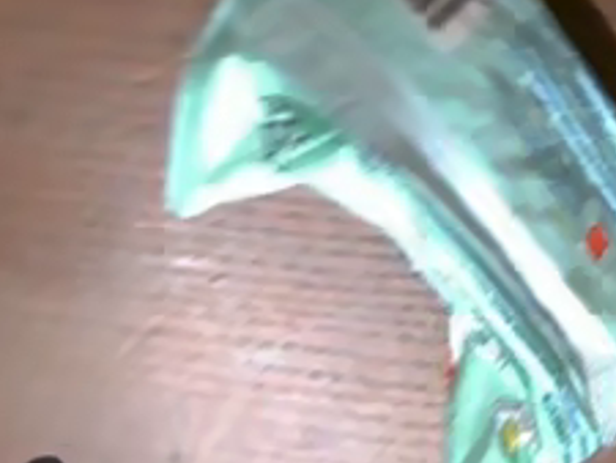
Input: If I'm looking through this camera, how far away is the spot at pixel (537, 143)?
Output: 14.7 centimetres
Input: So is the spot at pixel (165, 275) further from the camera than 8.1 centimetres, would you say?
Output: Yep
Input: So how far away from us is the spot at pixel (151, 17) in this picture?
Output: 17.9 centimetres
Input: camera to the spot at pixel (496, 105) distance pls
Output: 14.4 centimetres
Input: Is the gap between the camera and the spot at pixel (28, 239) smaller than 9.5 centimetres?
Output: Nope
